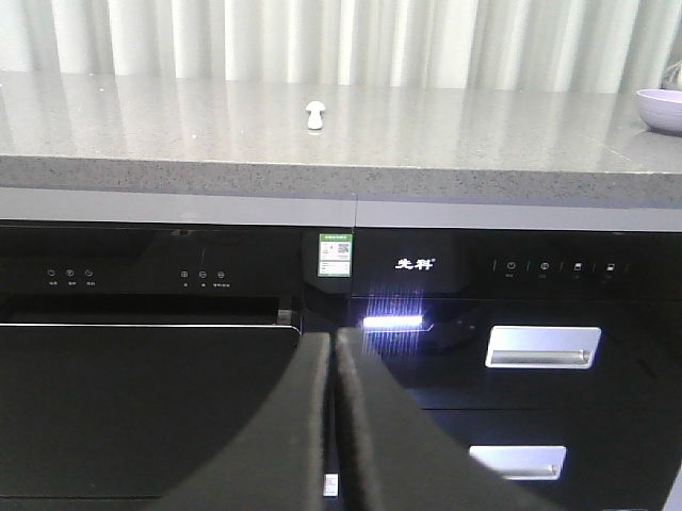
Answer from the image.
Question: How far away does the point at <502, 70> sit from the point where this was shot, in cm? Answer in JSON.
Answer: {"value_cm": 125.7}

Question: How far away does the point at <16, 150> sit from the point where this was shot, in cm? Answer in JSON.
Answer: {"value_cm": 66.6}

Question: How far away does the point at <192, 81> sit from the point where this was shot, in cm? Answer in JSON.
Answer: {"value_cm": 118.5}

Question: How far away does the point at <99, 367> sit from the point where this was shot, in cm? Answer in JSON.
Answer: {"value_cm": 77.7}

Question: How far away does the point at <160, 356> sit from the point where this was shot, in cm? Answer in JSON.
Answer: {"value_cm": 77.4}

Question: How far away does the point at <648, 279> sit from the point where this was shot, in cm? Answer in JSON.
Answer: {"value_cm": 75.7}

